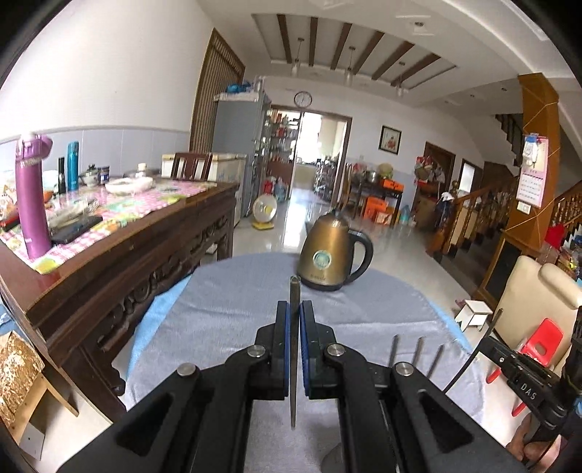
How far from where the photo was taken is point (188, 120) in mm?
2046

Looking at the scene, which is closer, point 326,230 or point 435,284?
point 326,230

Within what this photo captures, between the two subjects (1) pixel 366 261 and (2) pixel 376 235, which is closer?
(1) pixel 366 261

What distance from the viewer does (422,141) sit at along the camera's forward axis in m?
4.07

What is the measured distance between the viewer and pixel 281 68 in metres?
3.30

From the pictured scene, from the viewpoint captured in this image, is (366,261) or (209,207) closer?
(366,261)

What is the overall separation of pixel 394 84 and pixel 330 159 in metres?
2.32

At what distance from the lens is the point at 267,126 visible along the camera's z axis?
3.73 m

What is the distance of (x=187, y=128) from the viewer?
2.08 meters

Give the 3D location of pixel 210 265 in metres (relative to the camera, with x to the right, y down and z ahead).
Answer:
(-0.258, 0.051, 0.687)

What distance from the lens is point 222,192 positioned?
83.3cm

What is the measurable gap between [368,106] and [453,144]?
2.36 m

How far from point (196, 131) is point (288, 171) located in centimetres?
267.6

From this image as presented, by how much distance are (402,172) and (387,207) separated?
1043 mm

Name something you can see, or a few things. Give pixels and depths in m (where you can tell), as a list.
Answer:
- gold kettle (329, 250): 0.627 m
- flat metal strip (293, 363)
- grey cloth (225, 309): 0.518 m

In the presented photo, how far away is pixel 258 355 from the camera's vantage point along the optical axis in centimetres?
7.6

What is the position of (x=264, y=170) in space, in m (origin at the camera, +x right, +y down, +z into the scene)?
(-0.485, -1.476, 3.998)

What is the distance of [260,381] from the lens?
0.07m
